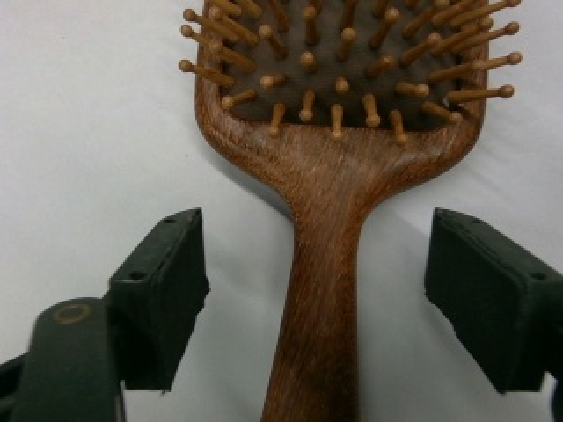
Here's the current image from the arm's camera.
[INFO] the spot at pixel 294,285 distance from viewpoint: 10 cm
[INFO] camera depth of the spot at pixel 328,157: 11 cm
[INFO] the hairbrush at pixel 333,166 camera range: 11 cm
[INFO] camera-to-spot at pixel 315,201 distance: 10 cm
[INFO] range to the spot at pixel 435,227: 9 cm
